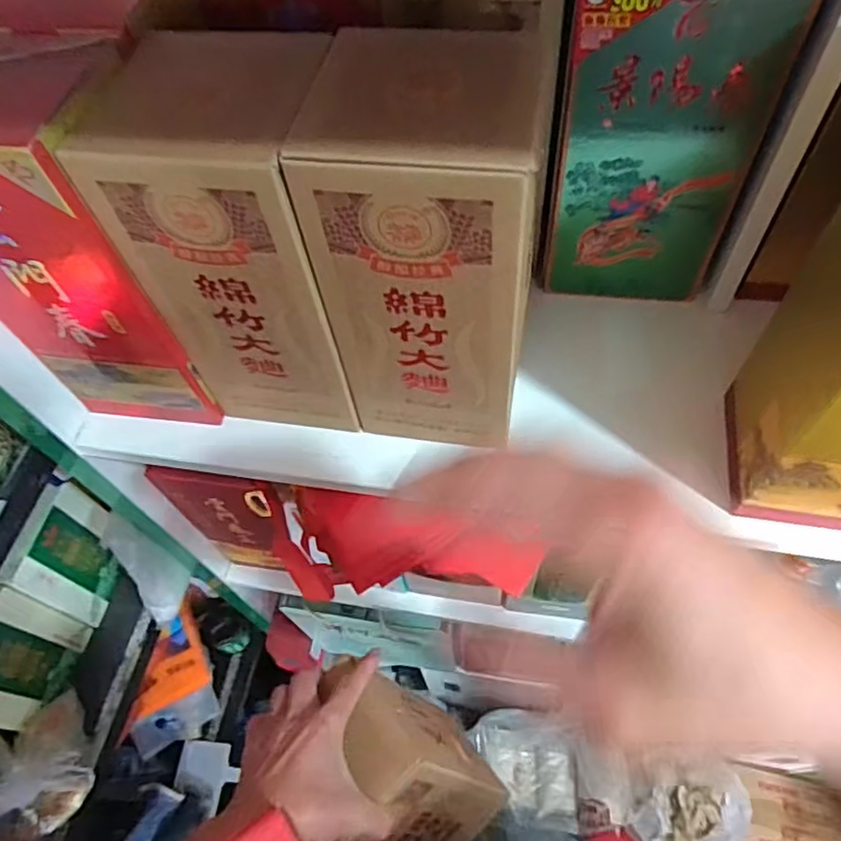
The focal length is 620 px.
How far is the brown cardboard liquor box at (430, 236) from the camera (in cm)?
42.4
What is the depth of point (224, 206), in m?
0.401
